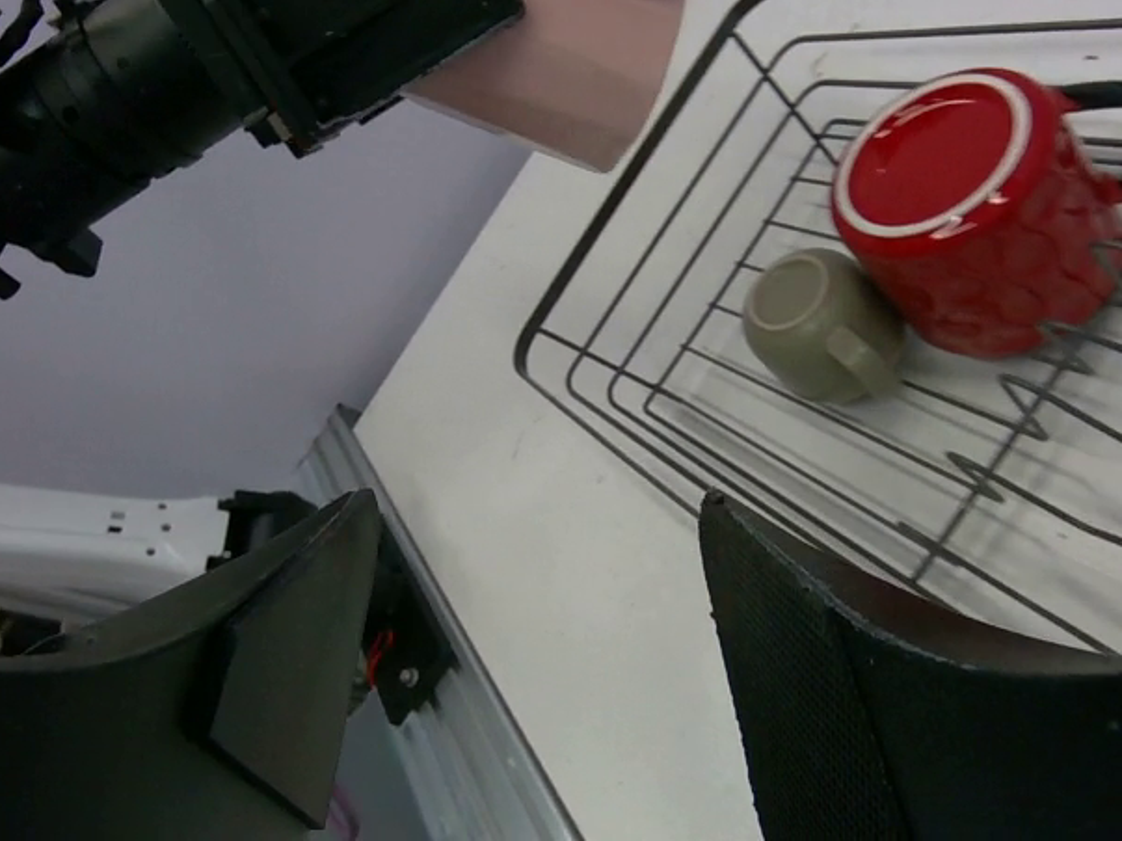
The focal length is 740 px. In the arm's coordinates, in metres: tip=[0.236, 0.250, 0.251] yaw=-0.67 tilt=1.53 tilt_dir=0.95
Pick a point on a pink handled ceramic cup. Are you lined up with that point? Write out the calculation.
Pink handled ceramic cup: pixel (570, 79)
Going straight down, the gripper lands at: (956, 703)
Gap right in the image ≈ 0.002 m
Gap up in the image ≈ 0.168 m
Image right, in the arm's axes = (cos(yaw), sin(yaw)) = (cos(-0.67), sin(-0.67)) = (0.784, -0.621)
Image up, in the arm's axes = (-sin(yaw), cos(yaw)) = (0.621, 0.784)
Move = gap right · image right + gap up · image up = 0.002 · (0.784, -0.621) + 0.168 · (0.621, 0.784) = (0.106, 0.130) m
New position = tip + move = (0.236, 0.250) + (0.106, 0.130) = (0.342, 0.380) m
Distance to move = √(0.106² + 0.130²) = 0.168 m
Lined up (within 0.02 m)? 0.168 ≥ 0.02, so no
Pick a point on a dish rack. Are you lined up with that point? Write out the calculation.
Dish rack: pixel (970, 488)
Going straight down, the gripper lands at: (956, 703)
Gap right in the image ≈ 0.033 m
Gap up in the image ≈ 0.081 m
Image right, in the arm's axes = (cos(yaw), sin(yaw)) = (cos(-0.67), sin(-0.67)) = (0.784, -0.621)
Image up, in the arm's axes = (-sin(yaw), cos(yaw)) = (0.621, 0.784)
Move = gap right · image right + gap up · image up = 0.033 · (0.784, -0.621) + 0.081 · (0.621, 0.784) = (0.076, 0.043) m
New position = tip + move = (0.236, 0.250) + (0.076, 0.043) = (0.312, 0.293) m
Distance to move = √(0.076² + 0.043²) = 0.087 m
Lined up (within 0.02 m)? 0.087 ≥ 0.02, so no
